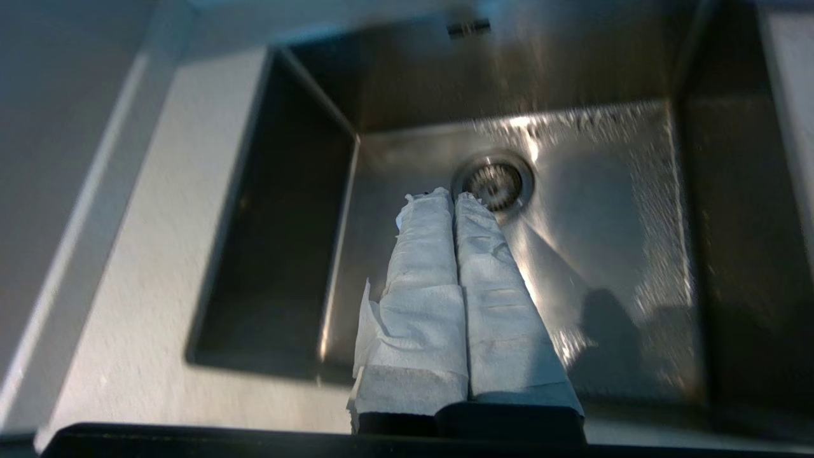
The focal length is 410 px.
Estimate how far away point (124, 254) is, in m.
0.493
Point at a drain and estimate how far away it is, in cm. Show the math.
Pixel: (493, 175)
Endpoints: (464, 164), (530, 194)
Size in the image = √((530 − 464)² + (194 − 164)²) = 72 px
Physical size ≈ 10.4 cm
Depth = focal length × physical size / size in the image = 410 × 10.4 / 72 = 59.2 cm
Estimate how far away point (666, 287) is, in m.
0.445
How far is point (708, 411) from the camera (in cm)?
39.0
